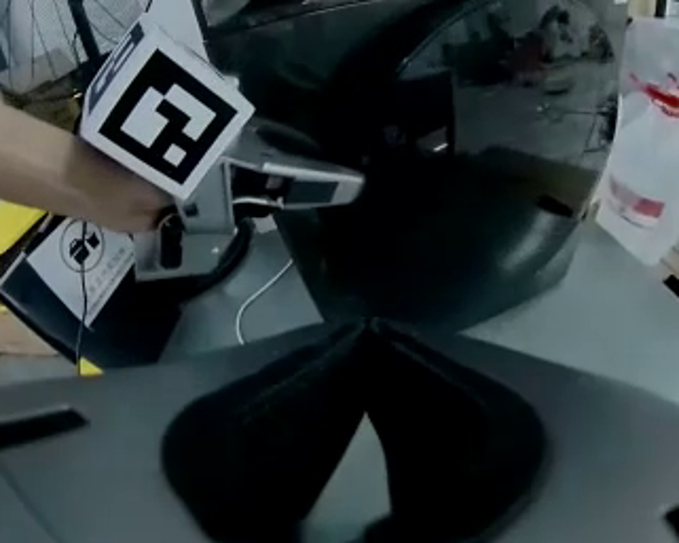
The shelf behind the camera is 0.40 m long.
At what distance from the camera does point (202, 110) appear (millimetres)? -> 135
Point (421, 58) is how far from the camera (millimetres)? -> 257
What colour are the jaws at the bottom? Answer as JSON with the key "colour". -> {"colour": "black"}
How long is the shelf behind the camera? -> The shelf behind the camera is 0.40 m long.
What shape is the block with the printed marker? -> A cube
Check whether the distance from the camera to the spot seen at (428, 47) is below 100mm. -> no
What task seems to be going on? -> Someone seems to be using a hand-held gripper to handle a large, dark, glossy object.
